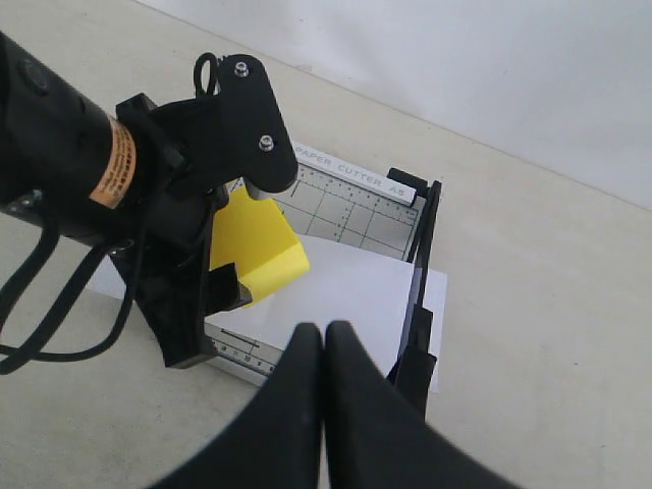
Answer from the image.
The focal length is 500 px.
Where along the depth axis is the surface at <548, 311>, counting from the camera, in cm? Leave out the unit.
Answer: 50.1
Which would the camera see as farther away: the surface at <239, 266> or the surface at <460, 56>?
Answer: surface at <460, 56>
If you measured straight from the surface at <45, 285> to the surface at <460, 56> with a ruler, what would you get, in cm? Leave out the unit.
Answer: 45.1
Estimate, in the real 3D scene, the distance from the surface at <60, 252> to the surface at <239, 266>. Give it in cm. Leave out the unit.
Answer: 19.5
I'd like the distance from the camera to the surface at <45, 285>. Give it in cm. Leave out the unit.
Answer: 43.7
Quick one: depth of the surface at <60, 252>, in cm? Leave out the unit.
Answer: 45.5
Is the surface at <615, 59> more than 68 centimetres from where the picture was taken? True or false?
Answer: False.
